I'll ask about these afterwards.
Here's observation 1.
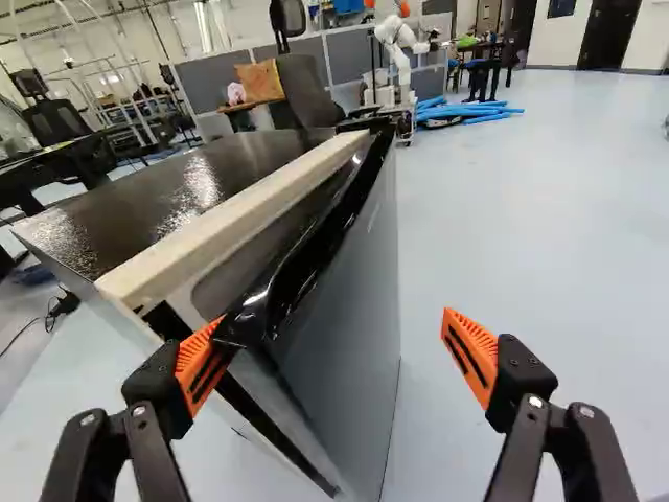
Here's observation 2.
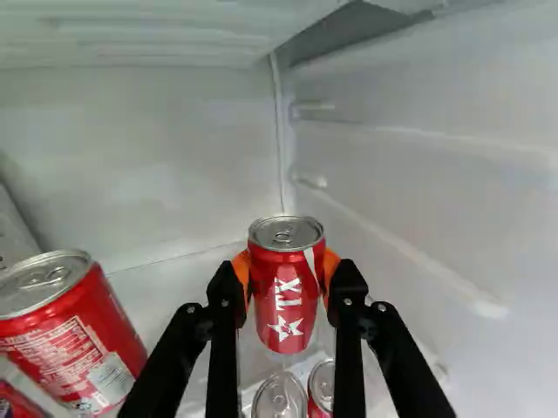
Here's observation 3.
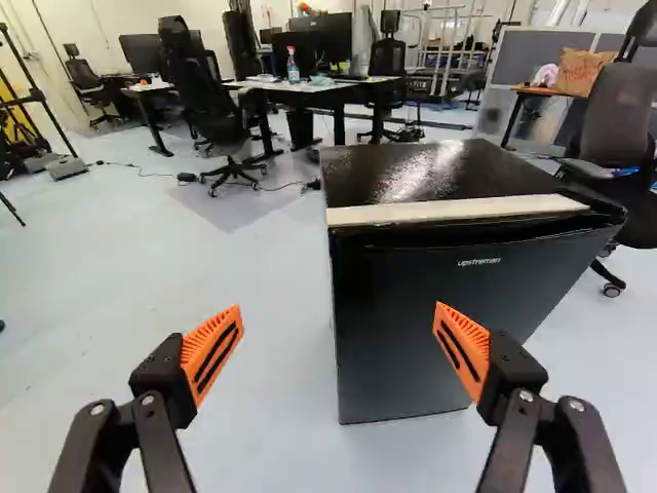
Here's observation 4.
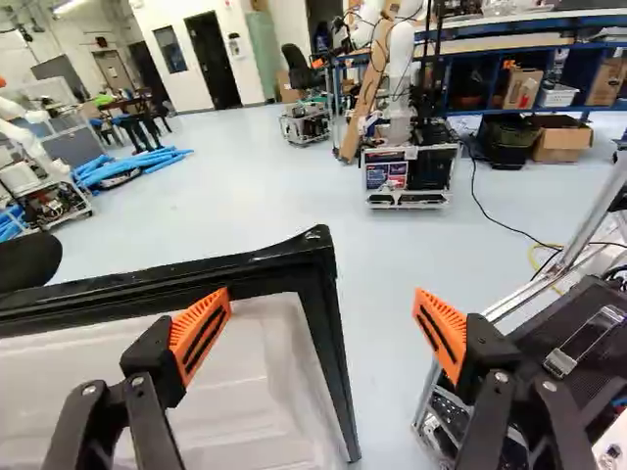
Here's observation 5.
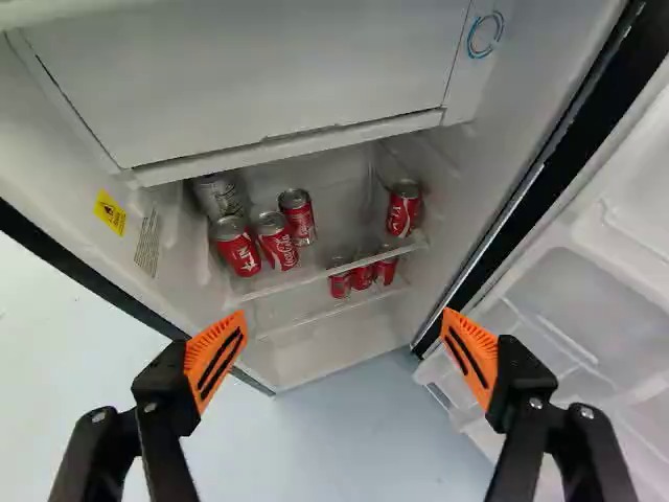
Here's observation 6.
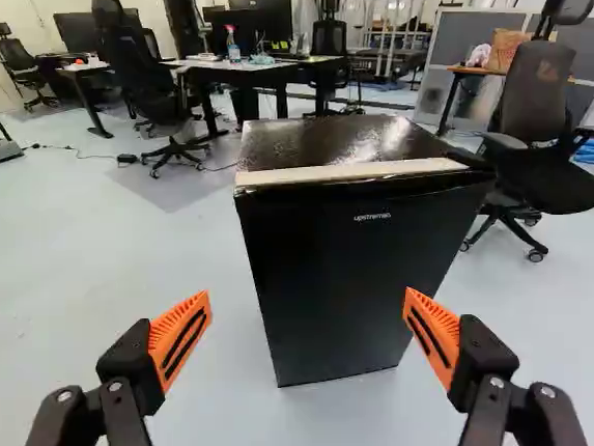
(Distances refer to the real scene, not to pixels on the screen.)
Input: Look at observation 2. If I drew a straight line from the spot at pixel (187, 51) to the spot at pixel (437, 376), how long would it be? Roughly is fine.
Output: Around 0.3m.
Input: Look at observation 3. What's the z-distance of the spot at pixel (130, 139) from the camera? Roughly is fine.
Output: The camera is 4.0m from the spot at pixel (130, 139).
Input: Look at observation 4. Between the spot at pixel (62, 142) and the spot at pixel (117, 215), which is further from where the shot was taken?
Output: The farther one is the spot at pixel (62, 142).
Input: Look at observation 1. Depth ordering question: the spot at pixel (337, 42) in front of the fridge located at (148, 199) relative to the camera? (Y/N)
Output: N
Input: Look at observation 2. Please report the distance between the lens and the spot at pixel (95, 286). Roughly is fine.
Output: Looks like 0.1m.
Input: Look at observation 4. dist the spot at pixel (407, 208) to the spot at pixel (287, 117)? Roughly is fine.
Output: Estimated: 2.2m.
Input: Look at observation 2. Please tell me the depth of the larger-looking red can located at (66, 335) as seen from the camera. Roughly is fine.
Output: Depth: 0.1m.
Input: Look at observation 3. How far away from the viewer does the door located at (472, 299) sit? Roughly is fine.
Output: It's about 0.4m away.
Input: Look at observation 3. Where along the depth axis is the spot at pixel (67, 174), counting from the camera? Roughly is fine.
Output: Somewhere near 2.7m.
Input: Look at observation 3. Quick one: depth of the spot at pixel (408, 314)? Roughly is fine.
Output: Somewhere near 0.5m.
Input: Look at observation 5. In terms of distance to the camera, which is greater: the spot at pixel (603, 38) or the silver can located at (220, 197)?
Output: Looks like the silver can located at (220, 197).
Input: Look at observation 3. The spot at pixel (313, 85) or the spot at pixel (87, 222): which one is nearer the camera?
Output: Closer: the spot at pixel (313, 85)
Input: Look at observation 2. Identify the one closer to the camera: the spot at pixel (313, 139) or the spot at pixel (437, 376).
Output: the spot at pixel (437, 376)
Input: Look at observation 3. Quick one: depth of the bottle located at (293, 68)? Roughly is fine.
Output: 1.8m from the camera.
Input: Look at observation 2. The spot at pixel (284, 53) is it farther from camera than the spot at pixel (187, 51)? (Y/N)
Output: Y
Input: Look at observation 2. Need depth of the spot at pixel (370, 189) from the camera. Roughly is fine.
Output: About 0.2m.
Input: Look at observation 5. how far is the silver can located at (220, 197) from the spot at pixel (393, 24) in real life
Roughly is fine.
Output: About 0.3m, straight-line.
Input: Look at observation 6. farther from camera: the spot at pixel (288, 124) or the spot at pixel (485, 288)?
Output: The spot at pixel (485, 288) is farther.
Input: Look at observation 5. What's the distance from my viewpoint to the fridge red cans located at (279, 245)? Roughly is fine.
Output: Estimated at 0.4m.
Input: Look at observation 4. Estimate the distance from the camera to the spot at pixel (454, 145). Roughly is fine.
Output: Its depth is about 1.3m.
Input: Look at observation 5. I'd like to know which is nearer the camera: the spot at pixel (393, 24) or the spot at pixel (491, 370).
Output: The spot at pixel (491, 370) is nearer.
